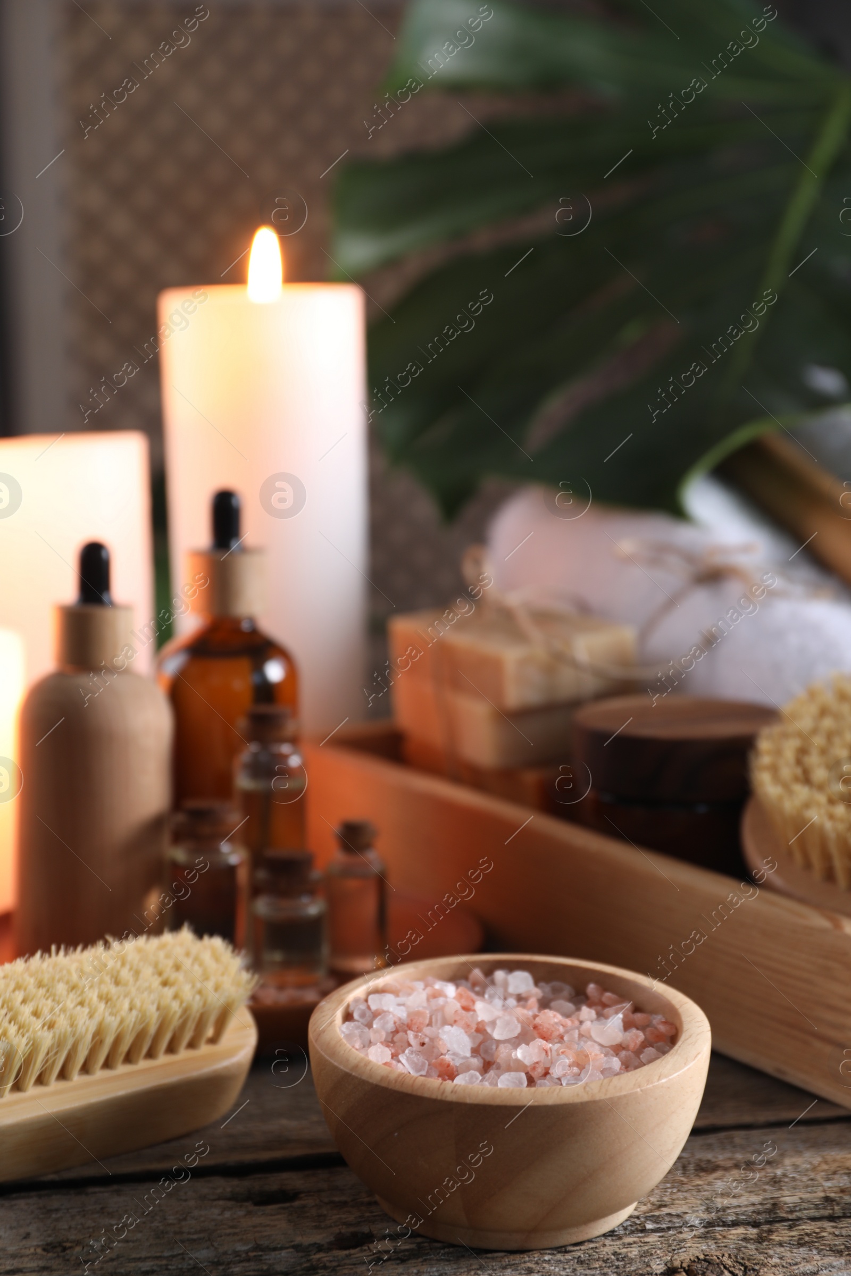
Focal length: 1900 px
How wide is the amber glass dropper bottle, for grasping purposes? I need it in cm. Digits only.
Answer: 4.5
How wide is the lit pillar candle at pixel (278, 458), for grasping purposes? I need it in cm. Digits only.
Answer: 7.4
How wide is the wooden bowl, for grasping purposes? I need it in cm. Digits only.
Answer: 8.8
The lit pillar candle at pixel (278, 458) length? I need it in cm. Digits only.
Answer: 18.4
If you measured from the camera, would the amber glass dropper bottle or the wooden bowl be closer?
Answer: wooden bowl
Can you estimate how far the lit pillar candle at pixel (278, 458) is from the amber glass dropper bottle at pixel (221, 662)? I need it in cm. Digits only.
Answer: 10.4
